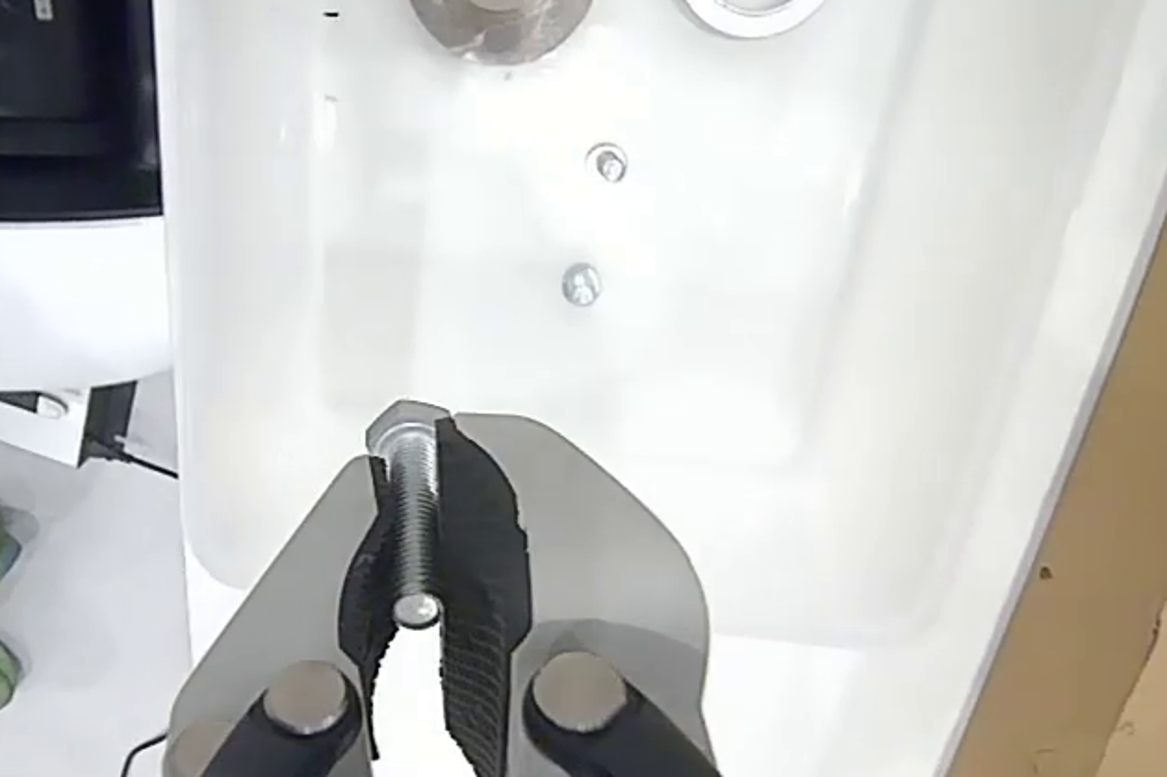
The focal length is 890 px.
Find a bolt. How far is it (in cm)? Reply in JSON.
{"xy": [399, 440], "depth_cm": 13.0}
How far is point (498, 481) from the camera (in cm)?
11.4
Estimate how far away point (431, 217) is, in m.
0.283
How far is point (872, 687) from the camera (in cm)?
35.3
